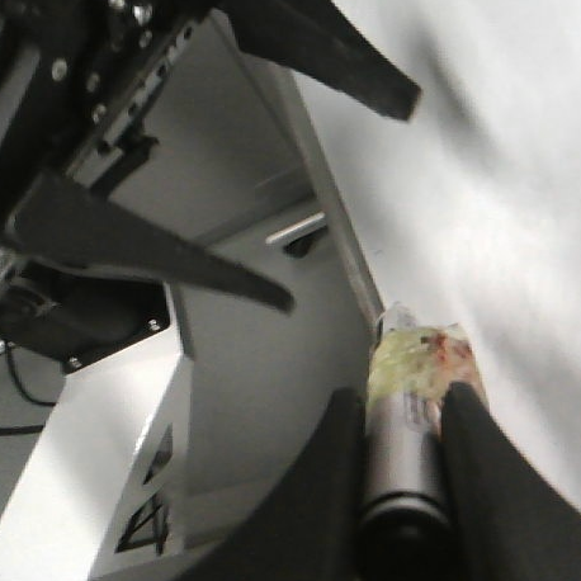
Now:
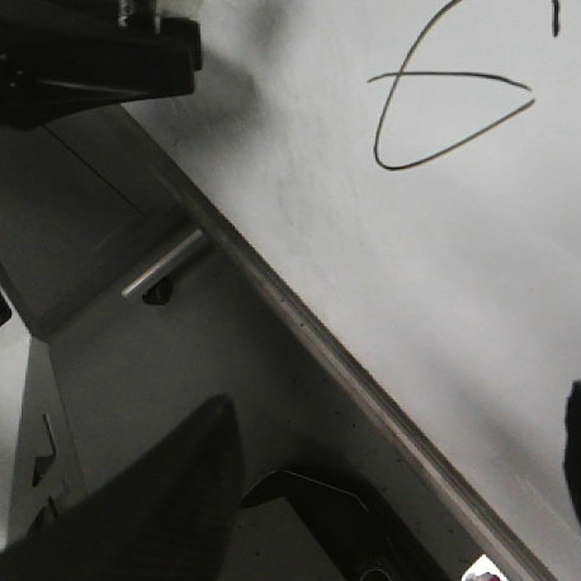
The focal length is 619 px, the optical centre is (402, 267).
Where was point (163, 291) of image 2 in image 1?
[303, 244]
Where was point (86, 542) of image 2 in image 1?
on the gripper
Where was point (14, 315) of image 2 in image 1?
[172, 323]
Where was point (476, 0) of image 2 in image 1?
out of view
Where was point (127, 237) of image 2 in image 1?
[284, 186]
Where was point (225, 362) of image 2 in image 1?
[338, 333]
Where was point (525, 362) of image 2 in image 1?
out of view
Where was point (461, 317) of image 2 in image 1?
out of view
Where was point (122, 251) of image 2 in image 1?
[276, 198]
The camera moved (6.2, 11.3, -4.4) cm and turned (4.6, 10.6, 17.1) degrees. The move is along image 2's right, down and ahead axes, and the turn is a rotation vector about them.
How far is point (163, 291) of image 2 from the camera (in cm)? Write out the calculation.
In image 1: (303, 244)
Lens distortion: small
Without the rotation = (303, 244) rotated by (-4.6, -10.6, -17.1) degrees = (187, 343)
Parallax in y = 343 - 291 = 52 px
Pixels from centre = 343 - 267 = 76 px
Depth = (focal length * move down - pixels from centre * move ahead) / parallax = (619 * 11.3 - 76 * (-4.4)) / 52 = (6994.7 - (-334.4)) / 52 = 7329.1 / 52 = 140.9 cm
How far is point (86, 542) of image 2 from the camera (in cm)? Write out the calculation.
In image 1: it moves with the camera, so can't triangulate
Estimated depth ≈ 6.9 cm
